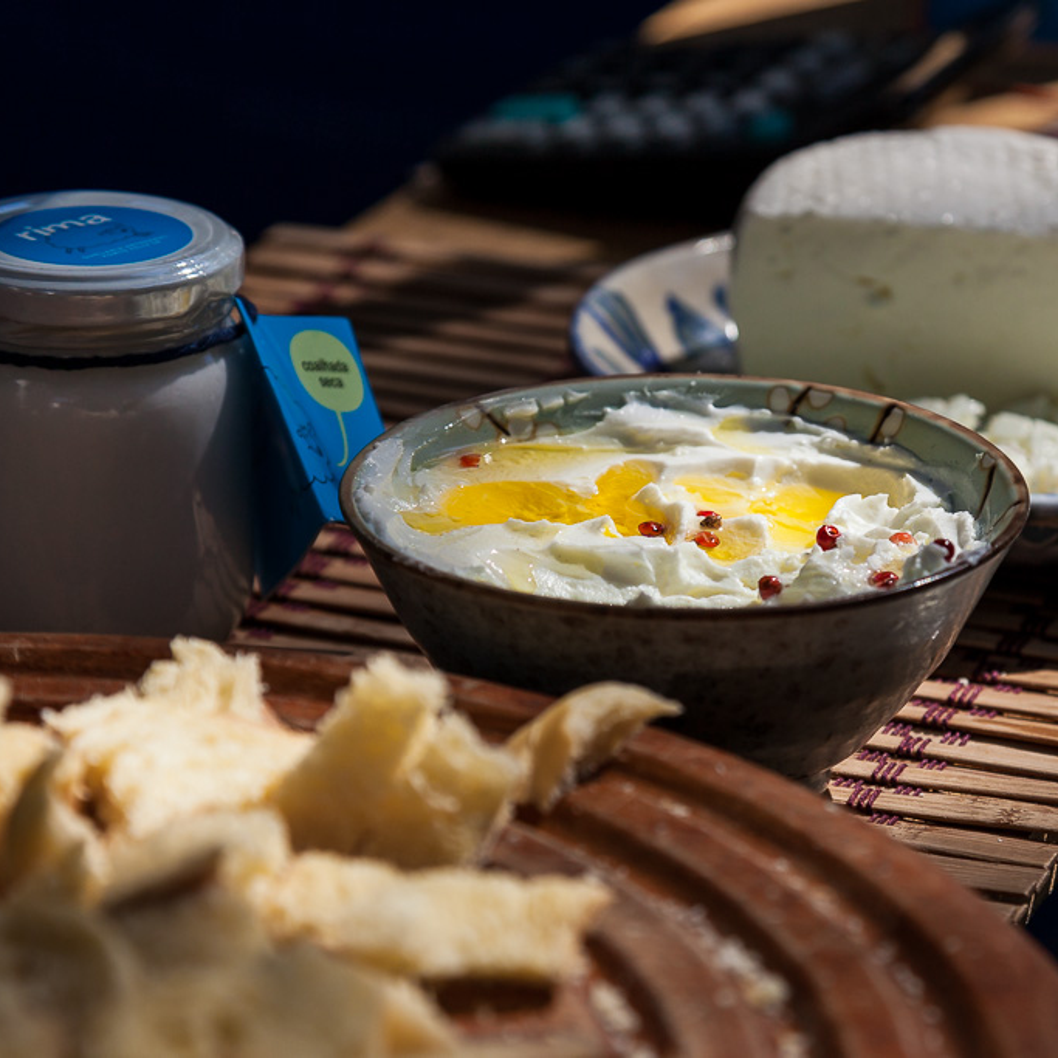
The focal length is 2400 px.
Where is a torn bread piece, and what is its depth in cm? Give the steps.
Pixel: (440, 919)
Edges: (268, 903), (586, 931)
Size in pixels = sqrt((586 - 268)^2 + (931 - 903)^2) = 319 px
Real size: about 5.4 cm
Depth = focal length * real size / size in pixels = 2400 * 5.4 / 319 = 40.6 cm
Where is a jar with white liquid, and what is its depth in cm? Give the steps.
Pixel: (93, 415)
Edges: (78, 191), (106, 632)
Size in pixels = sqrt((106 - 78)^2 + (632 - 191)^2) = 442 px
Real size: about 9.5 cm
Depth = focal length * real size / size in pixels = 2400 * 9.5 / 442 = 51.6 cm
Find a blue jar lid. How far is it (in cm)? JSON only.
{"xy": [85, 261], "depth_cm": 50.6}
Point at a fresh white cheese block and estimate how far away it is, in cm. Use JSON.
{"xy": [972, 274], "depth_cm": 66.9}
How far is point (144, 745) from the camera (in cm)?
44.1
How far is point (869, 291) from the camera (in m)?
0.675
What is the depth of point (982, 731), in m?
0.551
